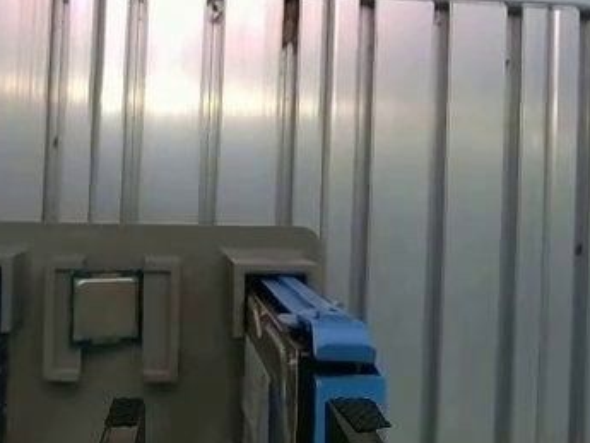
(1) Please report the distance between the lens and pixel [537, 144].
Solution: around 0.381 meters
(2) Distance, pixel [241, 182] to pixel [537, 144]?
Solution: around 0.160 meters
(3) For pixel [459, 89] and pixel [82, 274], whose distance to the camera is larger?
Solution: pixel [459, 89]
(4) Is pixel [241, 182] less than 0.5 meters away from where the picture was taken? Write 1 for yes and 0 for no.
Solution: 1
